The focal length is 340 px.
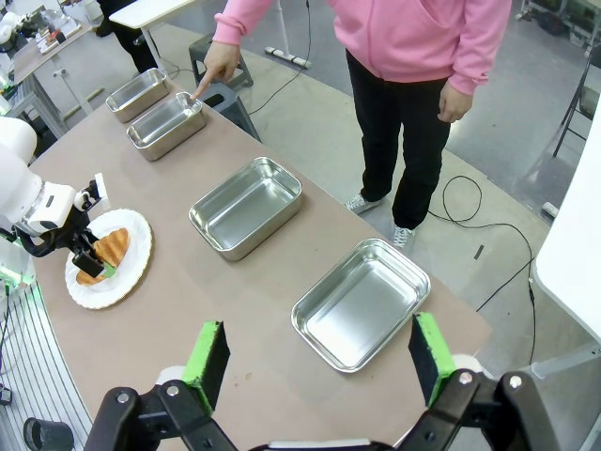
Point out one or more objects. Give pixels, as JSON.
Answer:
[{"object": "container", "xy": [167, 124]}]

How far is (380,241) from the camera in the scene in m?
0.501

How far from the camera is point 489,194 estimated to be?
1580 mm

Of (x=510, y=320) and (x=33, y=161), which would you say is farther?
(x=33, y=161)

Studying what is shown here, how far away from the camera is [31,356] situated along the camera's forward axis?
2.210ft

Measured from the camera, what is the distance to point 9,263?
0.703 meters

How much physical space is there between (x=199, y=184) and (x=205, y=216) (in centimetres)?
10.8

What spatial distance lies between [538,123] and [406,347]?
213.0 centimetres

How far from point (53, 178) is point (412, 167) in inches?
46.56

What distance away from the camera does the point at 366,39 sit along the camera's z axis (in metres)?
0.722

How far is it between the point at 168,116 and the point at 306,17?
108.72 inches

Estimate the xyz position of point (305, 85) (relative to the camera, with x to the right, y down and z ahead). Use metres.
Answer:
(0.032, -1.057, 2.287)

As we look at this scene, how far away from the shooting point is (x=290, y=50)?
2.541 m

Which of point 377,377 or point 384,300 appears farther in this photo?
point 384,300

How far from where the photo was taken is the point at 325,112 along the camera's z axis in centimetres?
210.2

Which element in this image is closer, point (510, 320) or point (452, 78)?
point (452, 78)

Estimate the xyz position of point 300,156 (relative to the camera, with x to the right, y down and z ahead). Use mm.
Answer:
(-7, -439, 1936)

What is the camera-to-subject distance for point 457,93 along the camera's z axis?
26.21 inches
